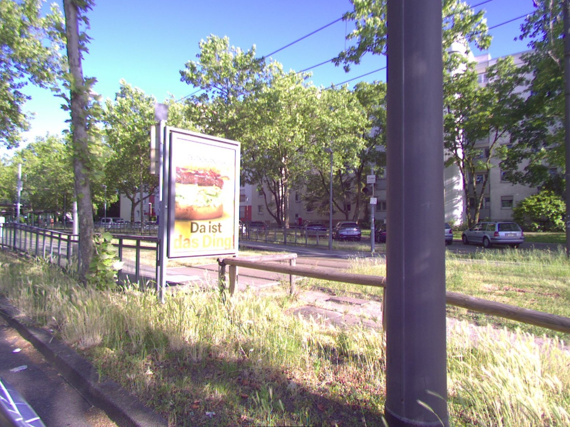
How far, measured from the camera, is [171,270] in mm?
9803

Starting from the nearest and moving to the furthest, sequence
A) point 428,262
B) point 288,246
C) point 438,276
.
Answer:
point 438,276, point 428,262, point 288,246

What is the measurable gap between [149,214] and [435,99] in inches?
3218

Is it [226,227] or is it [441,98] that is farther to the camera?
[226,227]

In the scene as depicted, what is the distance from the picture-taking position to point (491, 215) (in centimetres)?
3865

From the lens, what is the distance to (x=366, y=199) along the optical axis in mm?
43509

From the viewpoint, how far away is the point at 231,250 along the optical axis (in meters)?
6.11

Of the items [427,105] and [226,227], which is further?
[226,227]

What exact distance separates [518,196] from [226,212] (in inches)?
1584

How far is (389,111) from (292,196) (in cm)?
5039

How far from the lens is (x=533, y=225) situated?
32.2m

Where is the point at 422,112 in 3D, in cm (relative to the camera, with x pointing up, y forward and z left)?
(54, 194, -75)

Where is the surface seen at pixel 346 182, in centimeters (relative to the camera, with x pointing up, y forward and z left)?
(394, 4658, -806)

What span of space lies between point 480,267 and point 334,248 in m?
7.33

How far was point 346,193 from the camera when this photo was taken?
4602 cm

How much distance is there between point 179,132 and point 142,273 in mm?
4874

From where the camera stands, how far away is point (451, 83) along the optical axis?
1.96 metres

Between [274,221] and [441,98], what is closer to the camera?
[441,98]

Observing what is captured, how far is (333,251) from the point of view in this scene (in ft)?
52.2

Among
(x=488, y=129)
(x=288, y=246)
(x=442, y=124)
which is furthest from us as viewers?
(x=488, y=129)

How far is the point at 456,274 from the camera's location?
870 centimetres

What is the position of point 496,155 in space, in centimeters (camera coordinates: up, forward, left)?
(612, 3845, -2293)

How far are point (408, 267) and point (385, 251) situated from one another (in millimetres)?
4787
